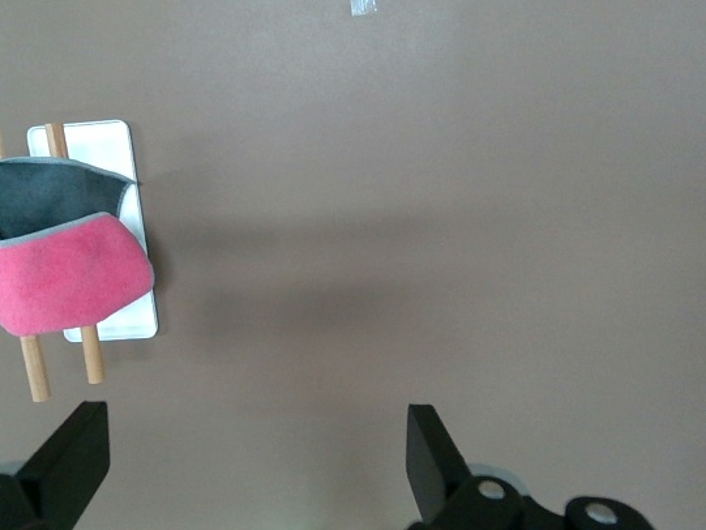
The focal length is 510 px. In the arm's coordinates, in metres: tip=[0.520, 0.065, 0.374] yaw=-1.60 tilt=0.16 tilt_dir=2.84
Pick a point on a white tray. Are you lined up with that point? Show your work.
White tray: pixel (101, 144)
Where the gripper would land: (298, 195)
Error right in the image ≈ -0.204 m
Error up in the image ≈ 0.057 m
Image right, in the arm's axes = (cos(yaw), sin(yaw)) = (cos(-1.60), sin(-1.60)) = (-0.029, -1.000)
Image up, in the arm's axes = (-sin(yaw), cos(yaw)) = (1.000, -0.029)
Move = error right * image right + error up * image up = -0.204 * (-0.029, -1.000) + 0.057 * (1.000, -0.029) = (0.063, 0.202) m
Target = tip + move = (0.520, 0.065) + (0.063, 0.202) = (0.583, 0.267) m
Distance to move = sqrt(0.063^2 + 0.202^2) = 0.212 m
Lined up (within 0.02 m)? 0.212 >= 0.02, so no
